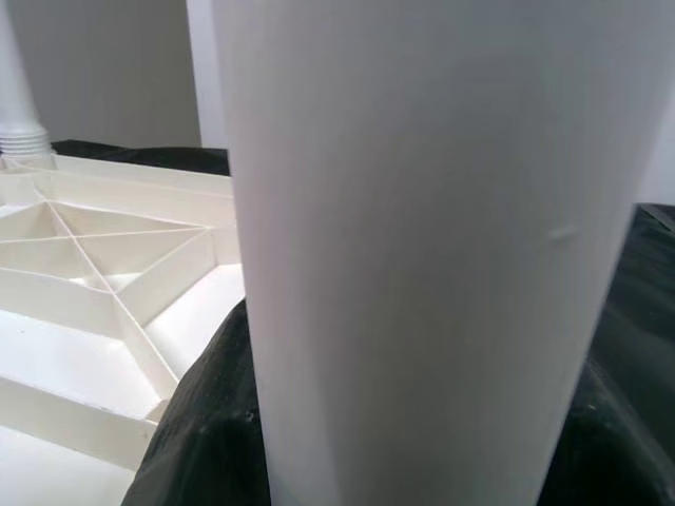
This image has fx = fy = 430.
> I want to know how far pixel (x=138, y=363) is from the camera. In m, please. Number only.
0.234
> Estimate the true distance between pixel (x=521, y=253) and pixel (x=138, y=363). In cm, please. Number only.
23.6
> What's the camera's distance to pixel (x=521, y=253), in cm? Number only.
4.9
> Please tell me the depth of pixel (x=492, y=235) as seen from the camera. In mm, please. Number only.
48
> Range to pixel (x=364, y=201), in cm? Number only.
4.7
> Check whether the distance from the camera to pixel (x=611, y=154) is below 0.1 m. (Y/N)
Y
